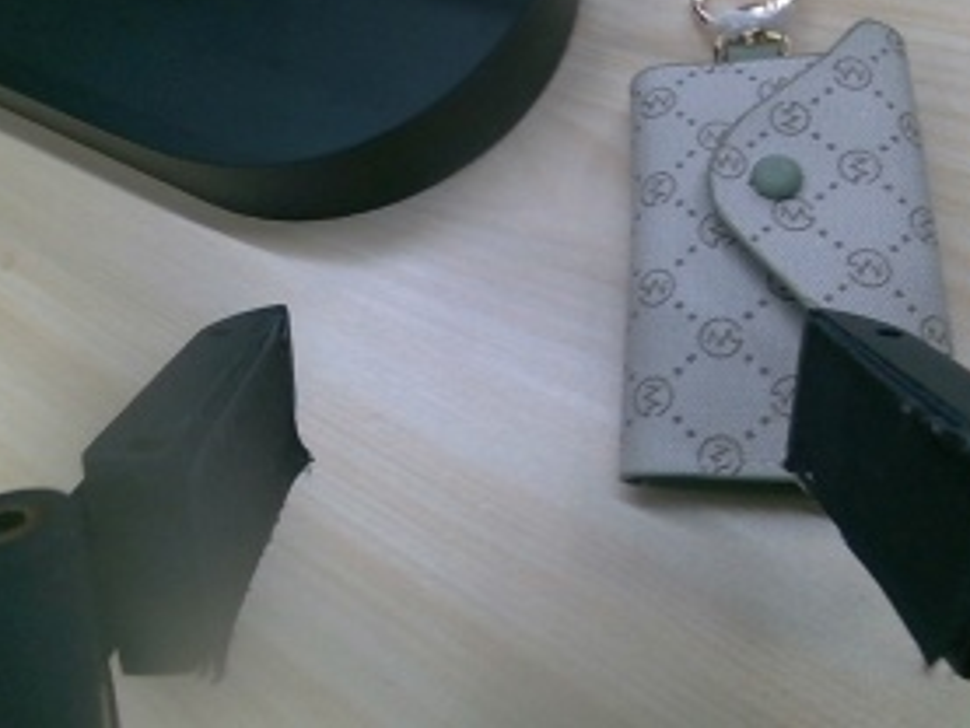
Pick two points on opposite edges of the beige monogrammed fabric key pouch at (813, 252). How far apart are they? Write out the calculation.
Real span ≈ 6.0 cm
Opposite edges: (635, 252), (936, 252)
Span in pixels = 936 - 635 = 301 px
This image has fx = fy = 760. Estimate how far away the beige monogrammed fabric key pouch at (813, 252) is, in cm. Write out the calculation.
Depth = focal length * real span / span in pixels = 760 * 6.0 / 301 = 15.1 cm
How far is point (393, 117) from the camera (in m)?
0.222
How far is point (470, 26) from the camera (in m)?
0.227
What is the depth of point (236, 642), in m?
0.175
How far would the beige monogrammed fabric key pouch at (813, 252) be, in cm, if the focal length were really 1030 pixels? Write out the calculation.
Depth = focal length * real span / span in pixels = 1030 * 6.0 / 301 = 20.5 cm
